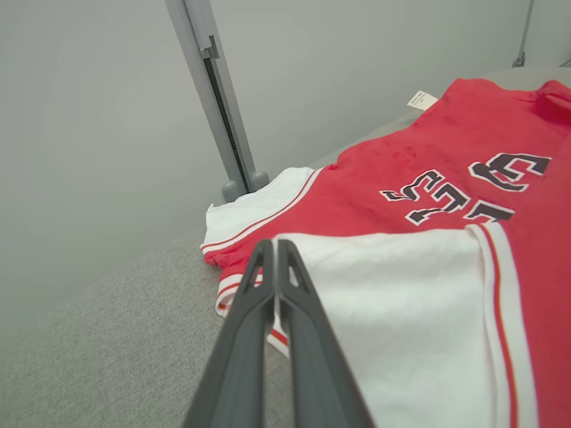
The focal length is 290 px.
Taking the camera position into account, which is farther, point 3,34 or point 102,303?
point 3,34

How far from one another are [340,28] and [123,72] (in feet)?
1.38

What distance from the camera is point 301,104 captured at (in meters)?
0.62

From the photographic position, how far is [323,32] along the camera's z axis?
58.1 cm

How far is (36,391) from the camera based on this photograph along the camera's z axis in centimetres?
18.1

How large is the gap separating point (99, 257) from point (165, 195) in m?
0.17

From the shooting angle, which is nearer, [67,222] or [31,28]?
[31,28]

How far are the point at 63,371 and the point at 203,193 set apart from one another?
17.19 inches

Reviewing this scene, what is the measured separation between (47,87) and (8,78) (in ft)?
0.15

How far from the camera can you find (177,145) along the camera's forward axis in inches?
21.03

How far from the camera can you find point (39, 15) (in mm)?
369

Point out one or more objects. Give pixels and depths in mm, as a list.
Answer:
- grey post (216,100): 536 mm

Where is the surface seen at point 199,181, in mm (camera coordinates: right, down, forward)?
(-172, -65, 585)

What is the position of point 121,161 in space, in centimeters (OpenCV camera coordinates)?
(-28.0, -9.0, 49.2)

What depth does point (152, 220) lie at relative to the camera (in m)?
0.56

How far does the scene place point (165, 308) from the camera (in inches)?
8.61

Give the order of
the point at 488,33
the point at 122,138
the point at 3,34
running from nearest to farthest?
1. the point at 3,34
2. the point at 122,138
3. the point at 488,33

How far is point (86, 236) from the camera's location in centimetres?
50.7
